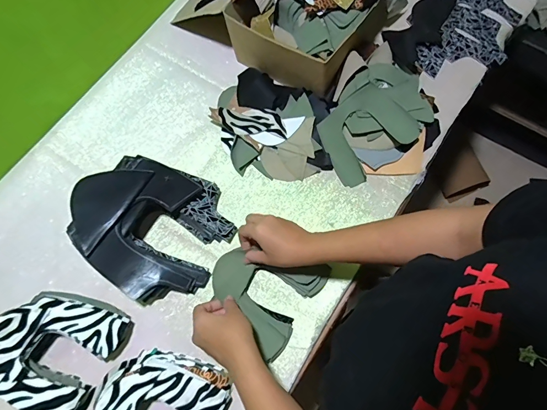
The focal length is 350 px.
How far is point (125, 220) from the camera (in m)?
0.47
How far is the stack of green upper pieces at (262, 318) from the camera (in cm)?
54.1
